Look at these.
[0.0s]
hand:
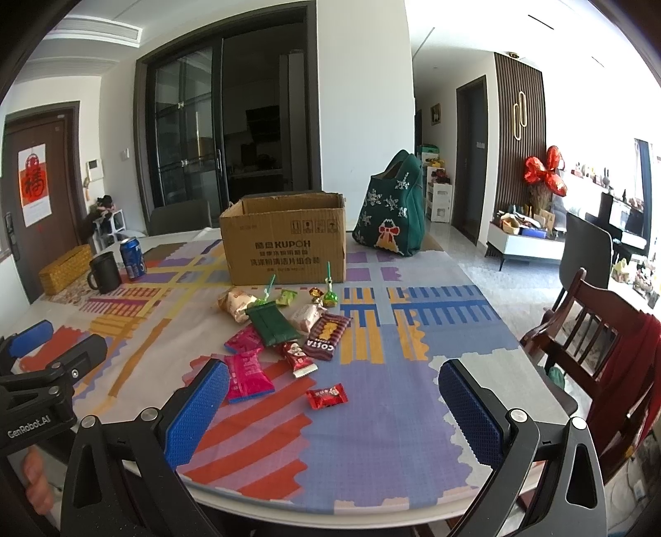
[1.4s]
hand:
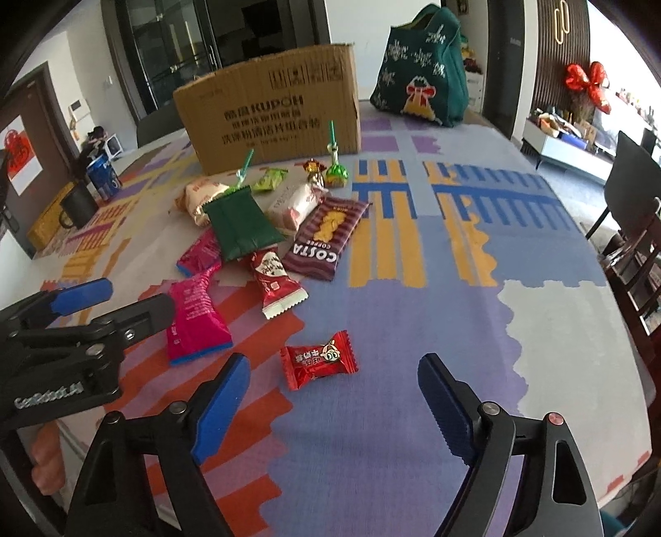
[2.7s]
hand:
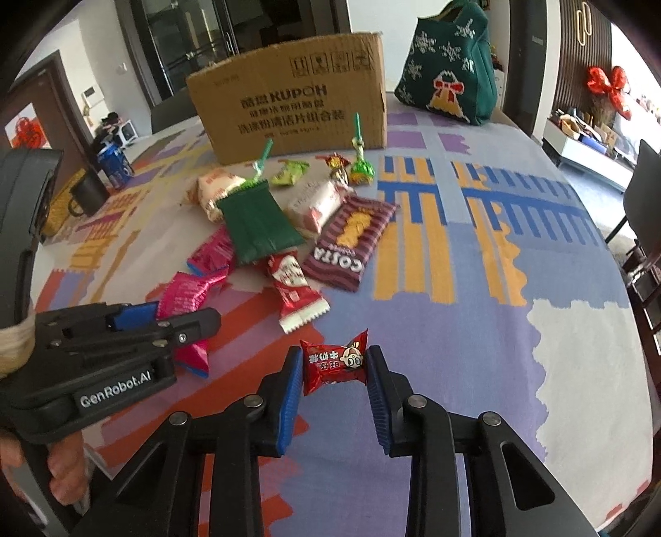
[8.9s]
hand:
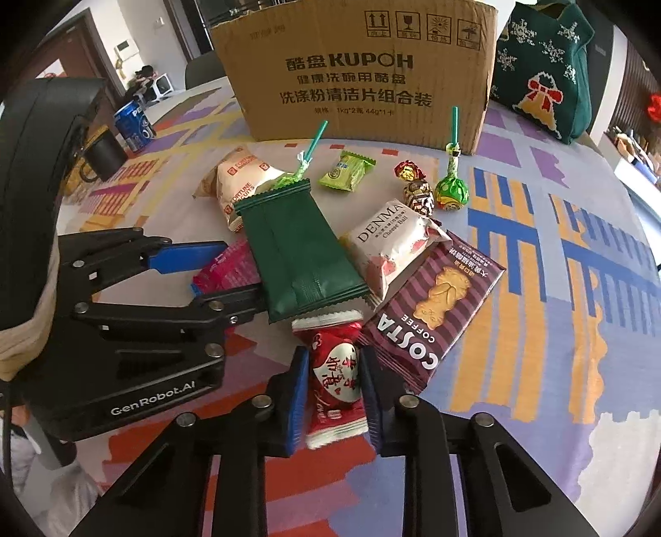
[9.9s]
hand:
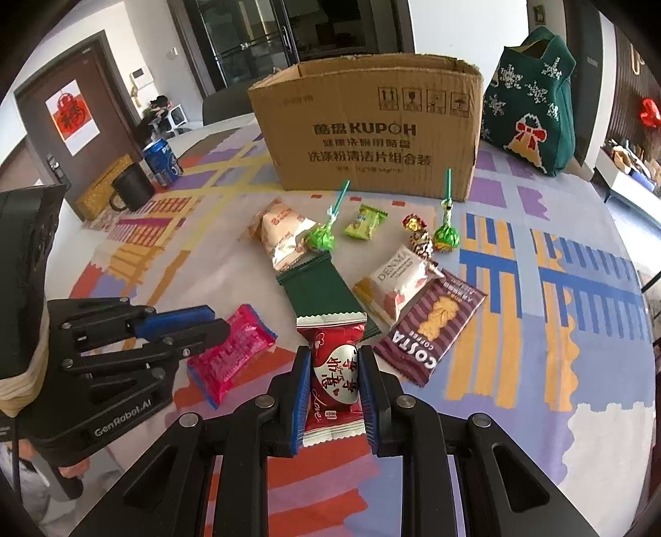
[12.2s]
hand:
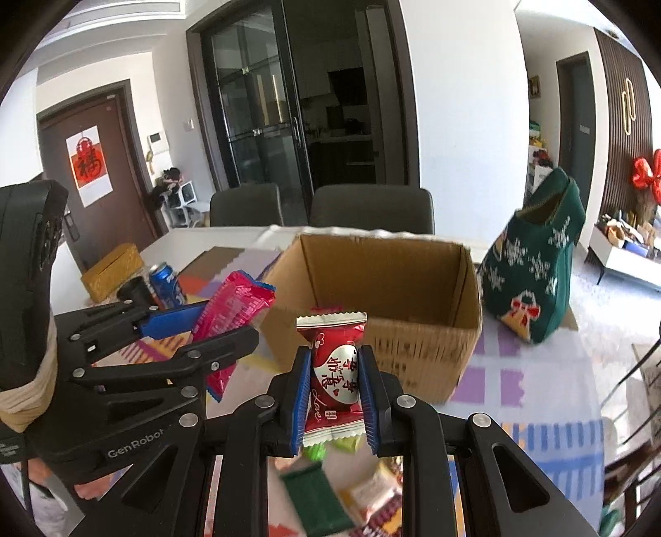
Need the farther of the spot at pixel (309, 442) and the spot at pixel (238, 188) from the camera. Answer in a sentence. Out of the spot at pixel (309, 442) and the spot at pixel (238, 188), the one further from the camera is the spot at pixel (238, 188).
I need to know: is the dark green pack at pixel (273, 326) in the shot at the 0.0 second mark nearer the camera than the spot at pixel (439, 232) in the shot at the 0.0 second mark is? Yes
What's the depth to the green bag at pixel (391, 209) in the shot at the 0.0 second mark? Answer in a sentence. The photo places the green bag at pixel (391, 209) in the shot at the 0.0 second mark at a depth of 55.6 cm.
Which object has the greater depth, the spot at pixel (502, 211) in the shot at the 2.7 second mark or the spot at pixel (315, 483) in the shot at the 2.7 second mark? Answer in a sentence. Comparing the spot at pixel (315, 483) in the shot at the 2.7 second mark and the spot at pixel (502, 211) in the shot at the 2.7 second mark, the more distant object is the spot at pixel (502, 211) in the shot at the 2.7 second mark.
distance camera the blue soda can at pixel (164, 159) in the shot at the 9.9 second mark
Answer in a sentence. The photo places the blue soda can at pixel (164, 159) in the shot at the 9.9 second mark at a depth of 39.5 cm.
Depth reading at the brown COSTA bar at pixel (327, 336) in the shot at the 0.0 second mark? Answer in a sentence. Relative to the camera, the brown COSTA bar at pixel (327, 336) in the shot at the 0.0 second mark sits at a depth of 34.3 cm.
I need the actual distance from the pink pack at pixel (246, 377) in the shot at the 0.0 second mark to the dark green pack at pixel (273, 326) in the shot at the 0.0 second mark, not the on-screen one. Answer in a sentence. The pink pack at pixel (246, 377) in the shot at the 0.0 second mark and the dark green pack at pixel (273, 326) in the shot at the 0.0 second mark are 9.0 cm apart.
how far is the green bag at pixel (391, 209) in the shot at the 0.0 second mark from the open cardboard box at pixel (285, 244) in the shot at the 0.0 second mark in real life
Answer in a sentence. The vector from the open cardboard box at pixel (285, 244) in the shot at the 0.0 second mark to the green bag at pixel (391, 209) in the shot at the 0.0 second mark has a length of 26.4 cm.
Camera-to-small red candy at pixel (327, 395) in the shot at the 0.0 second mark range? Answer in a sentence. The camera is separated from the small red candy at pixel (327, 395) in the shot at the 0.0 second mark by 24.9 cm.
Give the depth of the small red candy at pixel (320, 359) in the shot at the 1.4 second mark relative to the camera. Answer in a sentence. The depth of the small red candy at pixel (320, 359) in the shot at the 1.4 second mark is 13.6 cm.
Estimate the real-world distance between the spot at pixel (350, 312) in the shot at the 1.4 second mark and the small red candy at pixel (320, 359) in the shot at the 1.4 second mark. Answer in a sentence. The vector from the spot at pixel (350, 312) in the shot at the 1.4 second mark to the small red candy at pixel (320, 359) in the shot at the 1.4 second mark has a length of 4.4 cm.
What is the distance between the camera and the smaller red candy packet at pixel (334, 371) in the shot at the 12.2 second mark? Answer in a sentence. As far as I can tell, the smaller red candy packet at pixel (334, 371) in the shot at the 12.2 second mark is 10.6 cm from the camera.
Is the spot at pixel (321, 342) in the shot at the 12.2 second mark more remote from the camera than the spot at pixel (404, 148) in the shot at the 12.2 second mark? No
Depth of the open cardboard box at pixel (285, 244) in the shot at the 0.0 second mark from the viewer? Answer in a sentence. The estimated depth of the open cardboard box at pixel (285, 244) in the shot at the 0.0 second mark from the camera is 44.4 cm.
